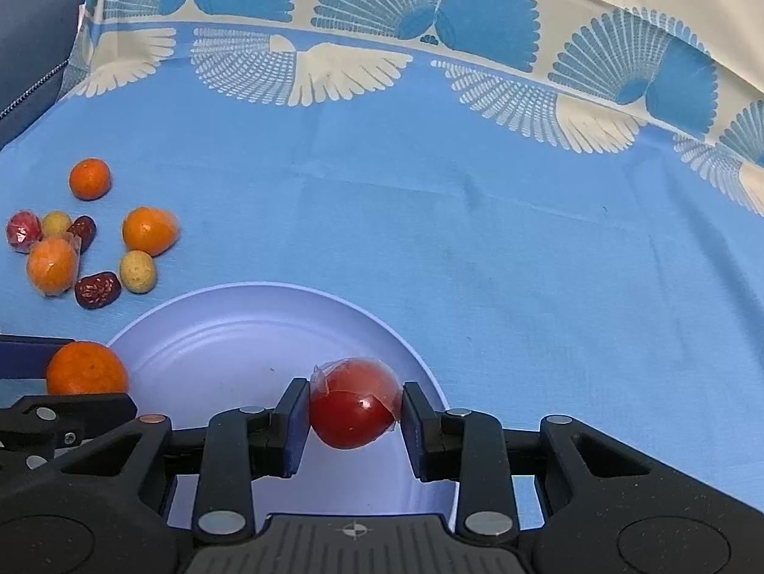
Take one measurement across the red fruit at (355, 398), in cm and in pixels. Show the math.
Actual size: about 2.8 cm
Edges: (355, 358), (355, 447)
Size in the image = 447 - 358 = 89 px
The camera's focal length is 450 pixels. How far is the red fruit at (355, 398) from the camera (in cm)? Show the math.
Depth = focal length * actual size / size in the image = 450 * 2.8 / 89 = 14.2 cm
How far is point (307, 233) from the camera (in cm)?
32.3
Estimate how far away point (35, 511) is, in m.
0.049
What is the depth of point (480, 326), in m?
0.281
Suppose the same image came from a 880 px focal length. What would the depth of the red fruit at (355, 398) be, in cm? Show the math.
Depth = focal length * actual size / size in the image = 880 * 2.8 / 89 = 27.7 cm
